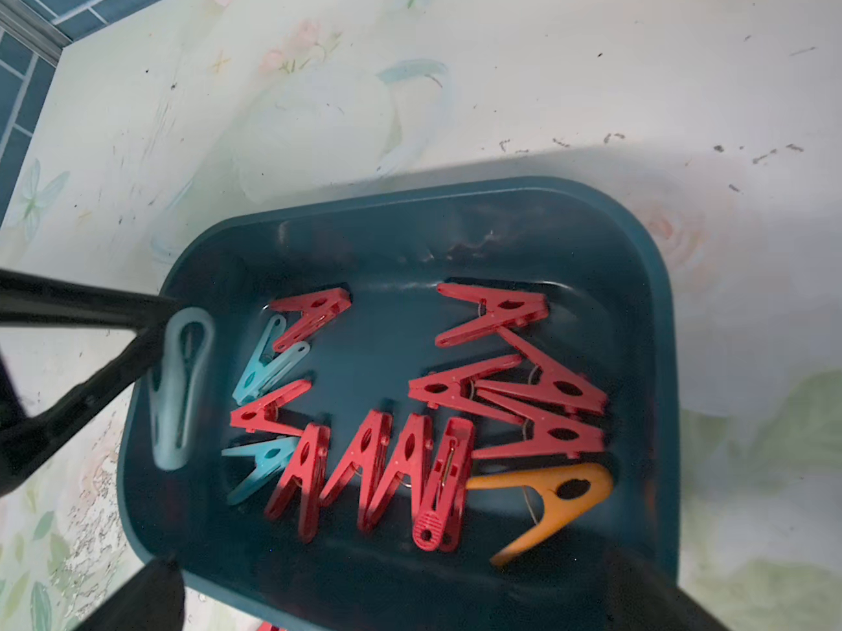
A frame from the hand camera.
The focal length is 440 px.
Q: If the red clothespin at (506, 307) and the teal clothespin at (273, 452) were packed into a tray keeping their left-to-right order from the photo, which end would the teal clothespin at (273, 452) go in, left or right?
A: Left.
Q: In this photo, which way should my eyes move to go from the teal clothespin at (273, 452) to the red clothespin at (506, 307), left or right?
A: Right.
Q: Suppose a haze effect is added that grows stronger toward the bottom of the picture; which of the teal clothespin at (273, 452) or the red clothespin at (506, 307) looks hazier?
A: The teal clothespin.
